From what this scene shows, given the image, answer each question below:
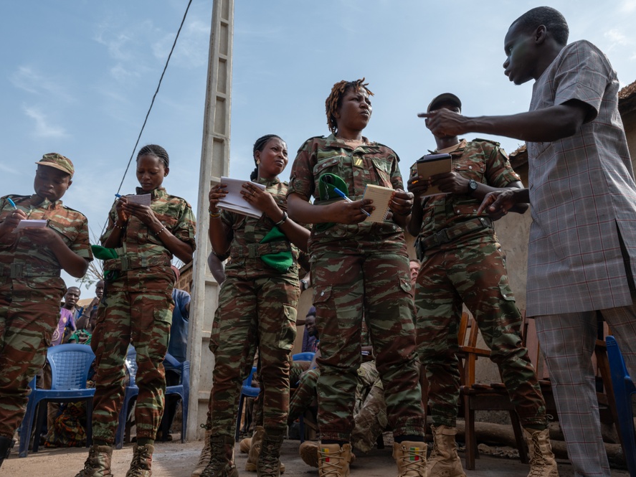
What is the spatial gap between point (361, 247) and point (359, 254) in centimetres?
4

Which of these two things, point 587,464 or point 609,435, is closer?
point 587,464

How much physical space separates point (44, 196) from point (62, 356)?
2.83 metres

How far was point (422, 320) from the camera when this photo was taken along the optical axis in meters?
3.43

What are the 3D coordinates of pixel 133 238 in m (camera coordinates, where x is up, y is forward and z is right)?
(0.00, 3.91, -1.37)

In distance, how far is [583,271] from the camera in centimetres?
216

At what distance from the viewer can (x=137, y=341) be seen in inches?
146

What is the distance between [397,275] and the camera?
2.90 meters

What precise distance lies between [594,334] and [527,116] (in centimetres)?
97

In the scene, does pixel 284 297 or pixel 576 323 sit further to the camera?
pixel 284 297

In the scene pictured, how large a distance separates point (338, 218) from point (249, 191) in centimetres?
99

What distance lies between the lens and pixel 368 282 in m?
2.92

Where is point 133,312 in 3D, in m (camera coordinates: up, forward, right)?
(-0.52, 3.74, -1.31)

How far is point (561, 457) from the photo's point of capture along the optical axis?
471 cm

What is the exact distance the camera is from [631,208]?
7.13 feet

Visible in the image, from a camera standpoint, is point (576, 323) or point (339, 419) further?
point (339, 419)

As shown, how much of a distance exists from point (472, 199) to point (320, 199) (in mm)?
1133

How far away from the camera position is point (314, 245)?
309 cm

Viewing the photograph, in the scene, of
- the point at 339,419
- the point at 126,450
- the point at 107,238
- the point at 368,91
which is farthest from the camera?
the point at 126,450

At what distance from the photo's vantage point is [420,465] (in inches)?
102

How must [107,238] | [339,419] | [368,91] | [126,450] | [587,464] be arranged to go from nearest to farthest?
[587,464], [339,419], [368,91], [107,238], [126,450]

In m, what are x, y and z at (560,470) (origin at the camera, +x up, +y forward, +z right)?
(-1.76, 4.04, 1.84)

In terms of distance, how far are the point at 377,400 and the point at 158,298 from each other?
1975 mm
